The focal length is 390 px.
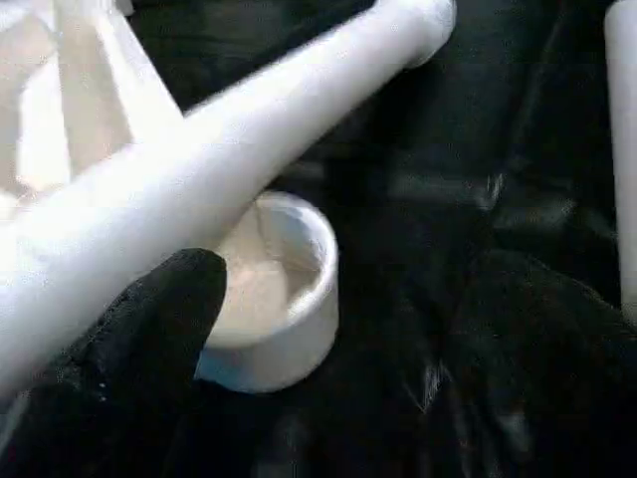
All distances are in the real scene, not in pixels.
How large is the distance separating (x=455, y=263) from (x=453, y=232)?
0.019 meters

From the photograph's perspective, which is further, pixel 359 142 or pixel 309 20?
pixel 309 20

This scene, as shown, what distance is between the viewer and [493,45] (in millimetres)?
320

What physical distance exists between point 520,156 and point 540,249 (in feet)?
0.232

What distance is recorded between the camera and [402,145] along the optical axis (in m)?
0.235

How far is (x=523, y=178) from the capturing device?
0.203 meters

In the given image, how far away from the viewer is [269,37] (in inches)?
13.88

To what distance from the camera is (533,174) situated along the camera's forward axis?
0.204 m

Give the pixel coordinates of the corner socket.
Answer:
(274, 290)

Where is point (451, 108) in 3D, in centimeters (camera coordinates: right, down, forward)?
(8.8, -8.9, 26.0)

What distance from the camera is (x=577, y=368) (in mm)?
66

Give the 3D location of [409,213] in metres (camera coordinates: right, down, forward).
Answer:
(0.045, -0.014, 0.195)

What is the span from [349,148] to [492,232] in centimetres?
9.8

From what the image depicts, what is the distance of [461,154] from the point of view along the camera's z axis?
0.224 m

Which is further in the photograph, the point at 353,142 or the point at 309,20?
the point at 309,20

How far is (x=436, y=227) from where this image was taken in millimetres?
186
